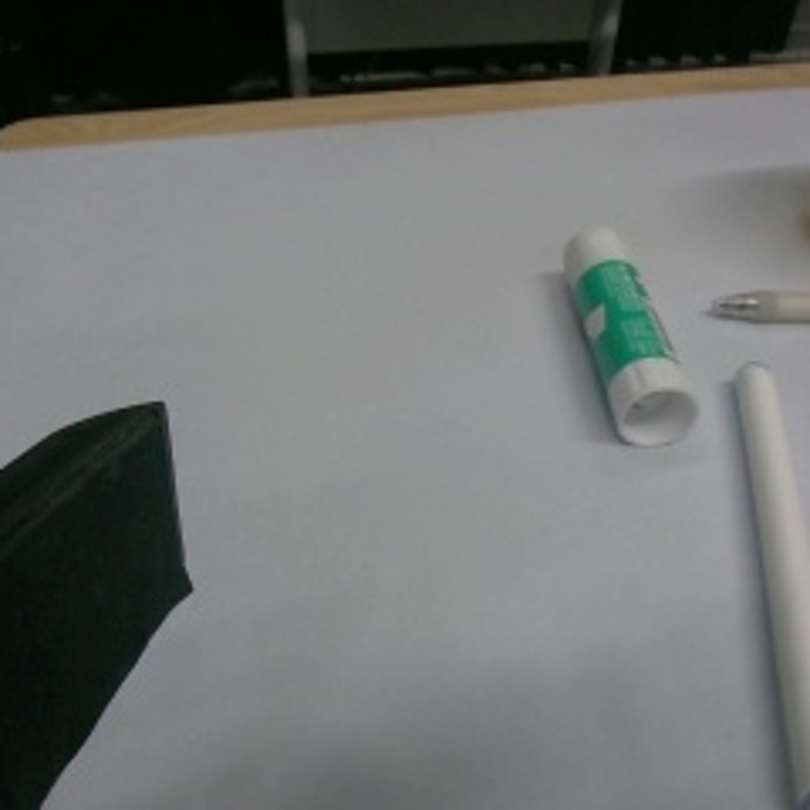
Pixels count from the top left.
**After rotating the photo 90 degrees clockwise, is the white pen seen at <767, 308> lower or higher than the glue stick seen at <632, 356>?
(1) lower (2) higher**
(1) lower

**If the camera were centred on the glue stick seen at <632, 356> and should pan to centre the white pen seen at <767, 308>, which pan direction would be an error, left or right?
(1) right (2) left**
(2) left

